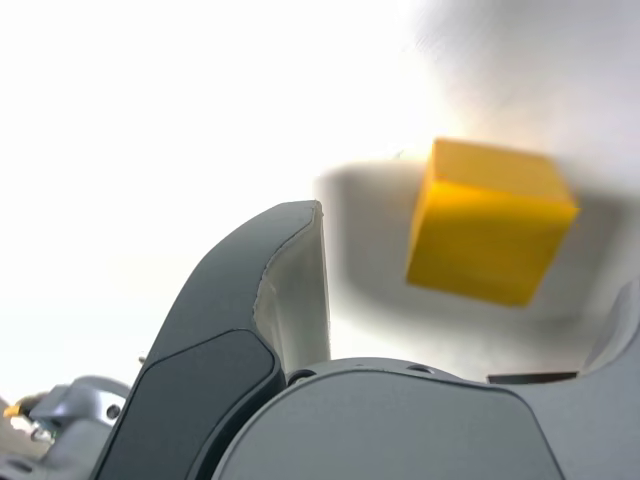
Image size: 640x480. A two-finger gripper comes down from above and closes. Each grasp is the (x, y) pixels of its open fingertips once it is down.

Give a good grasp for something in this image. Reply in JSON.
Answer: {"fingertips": [[369, 244], [621, 184]]}

